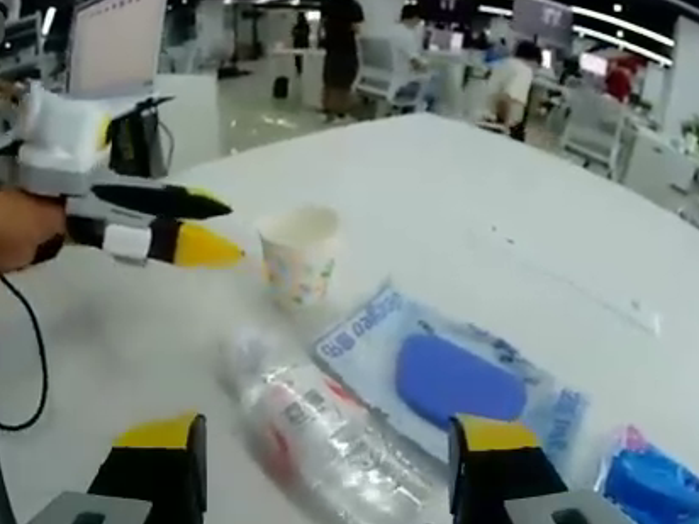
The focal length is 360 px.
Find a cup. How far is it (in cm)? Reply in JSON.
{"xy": [302, 245], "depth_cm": 30.3}
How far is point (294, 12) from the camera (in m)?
4.546
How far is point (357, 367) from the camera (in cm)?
26.6
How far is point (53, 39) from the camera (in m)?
2.923
